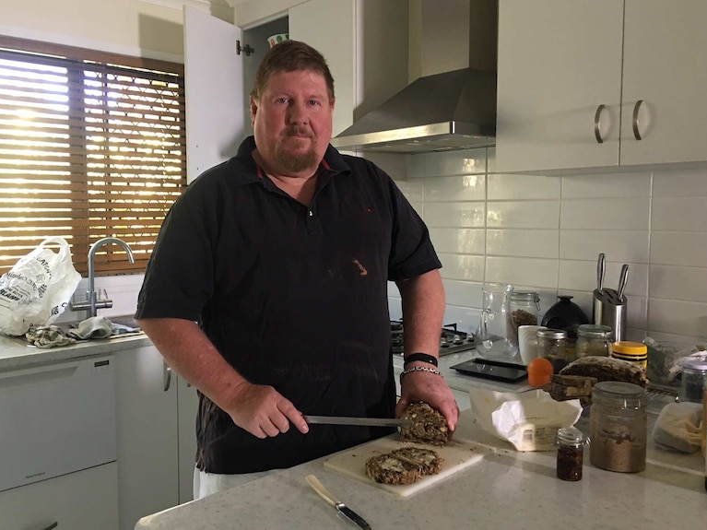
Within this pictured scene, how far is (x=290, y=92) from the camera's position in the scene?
145cm

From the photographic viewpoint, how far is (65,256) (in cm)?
259

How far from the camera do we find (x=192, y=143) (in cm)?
279

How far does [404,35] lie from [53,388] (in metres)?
1.90

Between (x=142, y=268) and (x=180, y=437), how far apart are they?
0.86 metres

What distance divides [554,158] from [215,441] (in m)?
1.27

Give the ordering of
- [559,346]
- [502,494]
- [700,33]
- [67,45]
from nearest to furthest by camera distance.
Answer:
[502,494] → [700,33] → [559,346] → [67,45]

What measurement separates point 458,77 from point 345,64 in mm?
481

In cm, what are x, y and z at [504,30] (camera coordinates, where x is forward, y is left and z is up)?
(207, -48, 74)

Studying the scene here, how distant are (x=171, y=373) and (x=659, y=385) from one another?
1.76 m

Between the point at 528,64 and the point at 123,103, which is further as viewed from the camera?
the point at 123,103

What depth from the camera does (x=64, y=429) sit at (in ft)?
7.49

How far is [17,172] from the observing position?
2.69 meters

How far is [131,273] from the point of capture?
3.04 metres

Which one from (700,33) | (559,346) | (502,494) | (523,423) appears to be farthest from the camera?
(559,346)

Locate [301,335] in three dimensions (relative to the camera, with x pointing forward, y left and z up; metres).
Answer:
(1.37, 0.11, -0.15)

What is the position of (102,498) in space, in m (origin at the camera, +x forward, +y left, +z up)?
(2.41, 0.94, -0.88)

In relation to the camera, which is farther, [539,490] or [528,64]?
[528,64]

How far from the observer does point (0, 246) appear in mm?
2657

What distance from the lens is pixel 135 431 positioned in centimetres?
252

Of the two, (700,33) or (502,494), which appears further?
(700,33)

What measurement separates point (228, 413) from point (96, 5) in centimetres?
233

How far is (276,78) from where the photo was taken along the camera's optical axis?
1.46 m
